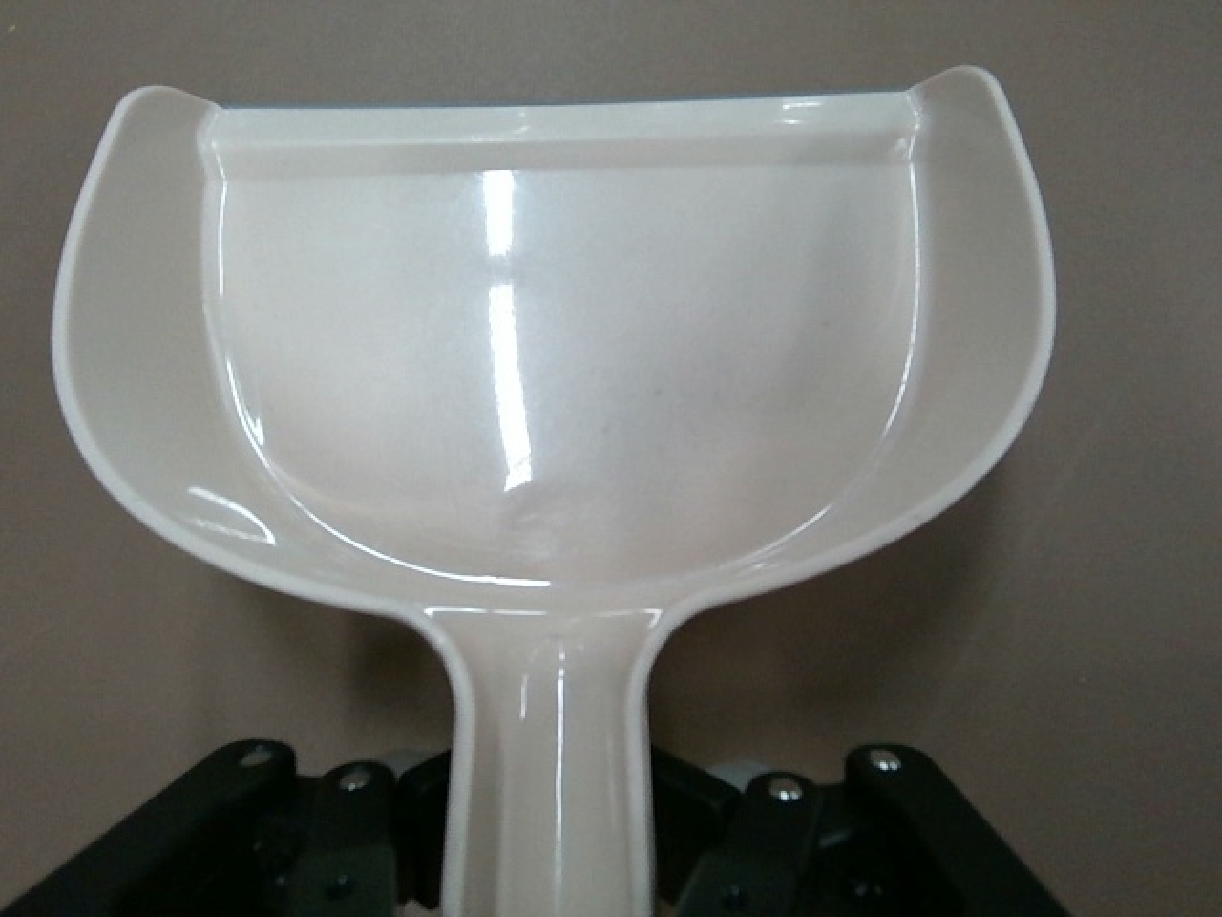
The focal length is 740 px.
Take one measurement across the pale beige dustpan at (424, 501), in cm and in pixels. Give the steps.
True size ≈ 16.4 cm
Edges: (125, 509), (970, 487)
Apparent size = √((970 - 125)² + (509 - 487)²) = 845 px
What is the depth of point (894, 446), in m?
0.181
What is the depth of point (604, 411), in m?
0.191
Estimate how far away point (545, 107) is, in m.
0.215
